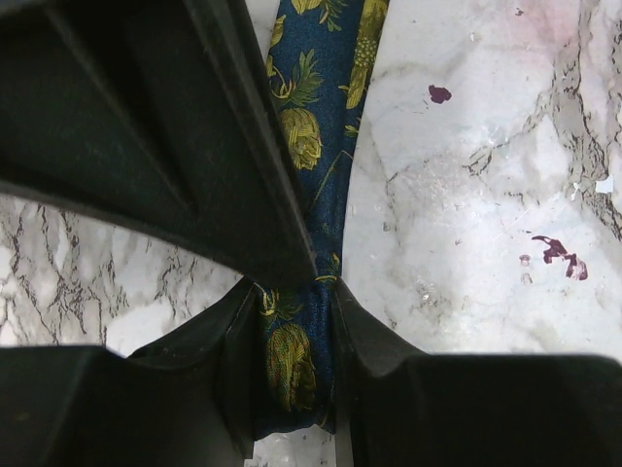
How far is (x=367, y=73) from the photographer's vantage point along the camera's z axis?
6.28 inches

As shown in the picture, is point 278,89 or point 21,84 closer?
point 21,84

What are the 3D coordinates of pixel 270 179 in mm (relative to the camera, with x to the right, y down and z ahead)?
(-10, -13, 88)

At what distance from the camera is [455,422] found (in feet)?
0.101

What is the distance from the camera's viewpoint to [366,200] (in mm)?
157

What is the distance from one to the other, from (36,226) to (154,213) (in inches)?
4.34

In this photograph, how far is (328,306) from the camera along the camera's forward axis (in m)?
0.123

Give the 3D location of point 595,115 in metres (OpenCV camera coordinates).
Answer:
(0.116, -0.051, 0.155)

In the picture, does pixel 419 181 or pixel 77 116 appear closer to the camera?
pixel 77 116

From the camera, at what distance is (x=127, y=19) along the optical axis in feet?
0.229

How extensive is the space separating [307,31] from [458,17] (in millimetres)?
68

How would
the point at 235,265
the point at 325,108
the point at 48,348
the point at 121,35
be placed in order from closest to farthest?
the point at 48,348 → the point at 121,35 → the point at 235,265 → the point at 325,108

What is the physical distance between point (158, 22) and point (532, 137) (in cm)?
14.7

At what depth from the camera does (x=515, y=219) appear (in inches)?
6.04

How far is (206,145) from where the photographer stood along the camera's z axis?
0.273 feet

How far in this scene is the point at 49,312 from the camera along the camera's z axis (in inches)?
6.30

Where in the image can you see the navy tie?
[316,117]

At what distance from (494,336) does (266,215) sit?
11.0cm
